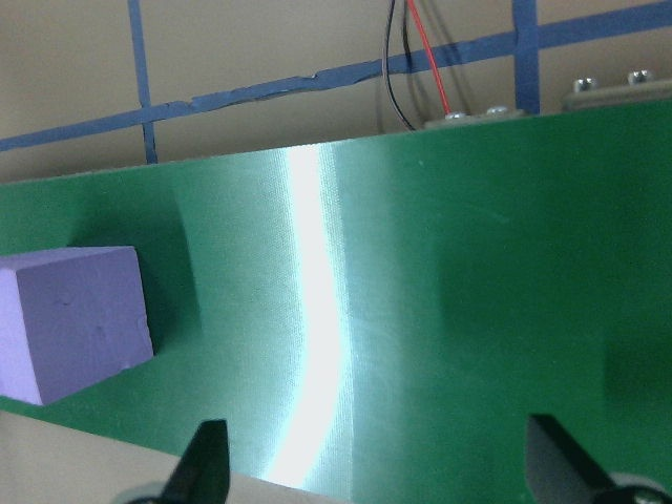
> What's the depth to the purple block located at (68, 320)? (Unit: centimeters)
21.6
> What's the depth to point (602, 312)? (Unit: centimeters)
15.1
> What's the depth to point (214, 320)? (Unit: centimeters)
22.6
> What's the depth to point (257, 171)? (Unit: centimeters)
20.1
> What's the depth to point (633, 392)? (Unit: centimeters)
15.0
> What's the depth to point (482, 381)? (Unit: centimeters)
17.2
